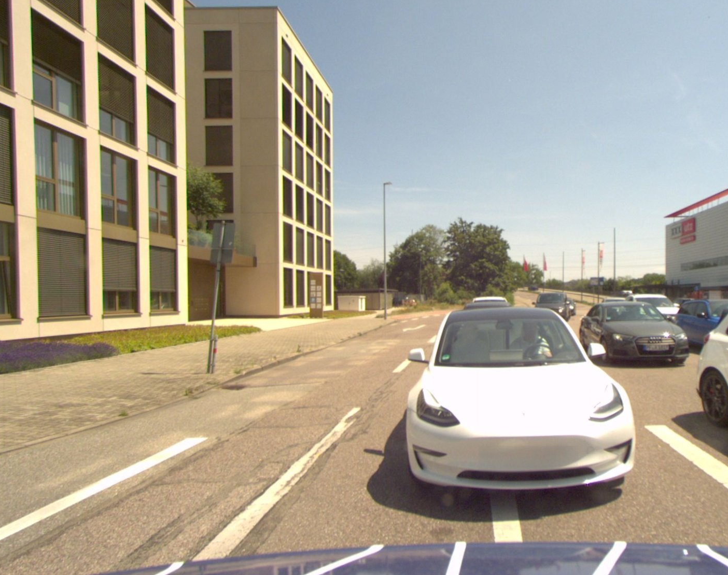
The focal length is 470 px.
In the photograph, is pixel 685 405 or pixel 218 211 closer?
pixel 685 405

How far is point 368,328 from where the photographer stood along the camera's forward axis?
27.3 m

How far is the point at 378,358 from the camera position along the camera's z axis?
14276mm

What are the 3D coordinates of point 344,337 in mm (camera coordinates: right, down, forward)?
(-616, 2301, 22009)

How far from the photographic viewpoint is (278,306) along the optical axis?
37.3 meters

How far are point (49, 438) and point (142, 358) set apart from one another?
816cm

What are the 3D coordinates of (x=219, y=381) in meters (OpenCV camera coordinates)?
(-3.00, 2.10, 11.22)

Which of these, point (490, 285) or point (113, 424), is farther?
point (490, 285)

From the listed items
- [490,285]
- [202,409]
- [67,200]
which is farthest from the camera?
[490,285]

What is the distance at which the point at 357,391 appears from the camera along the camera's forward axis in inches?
364

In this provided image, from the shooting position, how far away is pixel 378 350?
16439 millimetres

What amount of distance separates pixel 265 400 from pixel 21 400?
14.0 feet

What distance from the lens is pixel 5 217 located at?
1704 cm

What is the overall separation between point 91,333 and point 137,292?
302cm

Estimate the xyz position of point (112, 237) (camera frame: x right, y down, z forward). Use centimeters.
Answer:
(-942, -189, 2119)

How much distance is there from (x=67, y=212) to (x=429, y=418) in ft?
64.7

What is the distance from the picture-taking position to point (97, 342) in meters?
17.7

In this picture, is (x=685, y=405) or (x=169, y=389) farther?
(x=169, y=389)

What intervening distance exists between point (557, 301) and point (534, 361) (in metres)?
24.0

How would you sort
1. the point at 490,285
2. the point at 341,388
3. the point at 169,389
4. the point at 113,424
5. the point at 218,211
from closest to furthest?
the point at 113,424 < the point at 341,388 < the point at 169,389 < the point at 218,211 < the point at 490,285

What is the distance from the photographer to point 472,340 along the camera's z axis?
18.3 ft

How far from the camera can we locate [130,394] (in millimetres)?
10233

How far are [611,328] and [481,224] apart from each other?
70.2m
